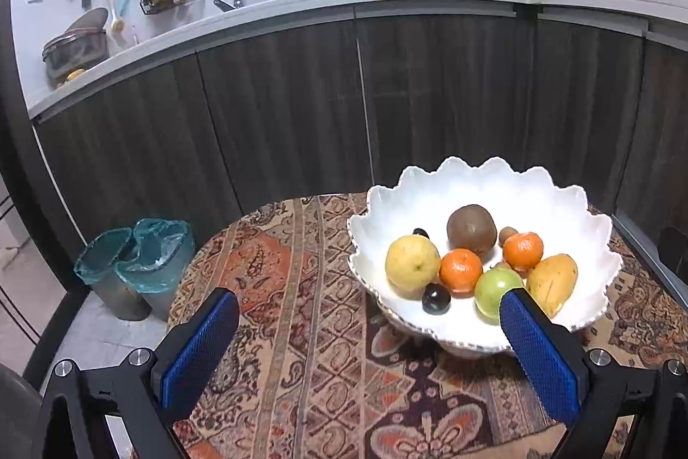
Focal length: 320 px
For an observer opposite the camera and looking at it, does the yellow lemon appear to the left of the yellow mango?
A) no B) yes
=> A
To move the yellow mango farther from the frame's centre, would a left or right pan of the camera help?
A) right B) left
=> B
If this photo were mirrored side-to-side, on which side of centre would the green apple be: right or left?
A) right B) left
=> B
